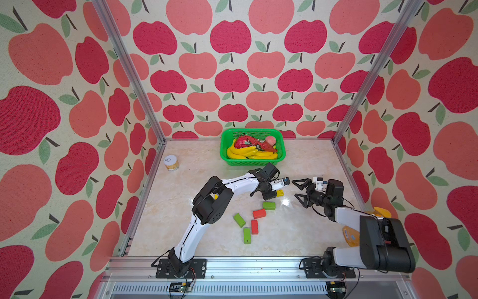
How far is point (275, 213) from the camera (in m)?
0.911
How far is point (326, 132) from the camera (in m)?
1.231
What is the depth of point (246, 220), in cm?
88.5
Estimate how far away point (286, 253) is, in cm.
79.6
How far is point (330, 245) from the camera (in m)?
0.827
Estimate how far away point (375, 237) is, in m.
0.452
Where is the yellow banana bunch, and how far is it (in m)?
(252, 152), 1.047 m
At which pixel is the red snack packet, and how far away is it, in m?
(242, 141), 1.106 m
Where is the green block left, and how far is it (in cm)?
(238, 218), 87.8 cm
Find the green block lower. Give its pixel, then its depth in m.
(247, 236), 0.825 m
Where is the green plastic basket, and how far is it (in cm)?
(227, 135), 115.3 cm
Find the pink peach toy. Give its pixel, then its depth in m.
(271, 139), 1.134 m
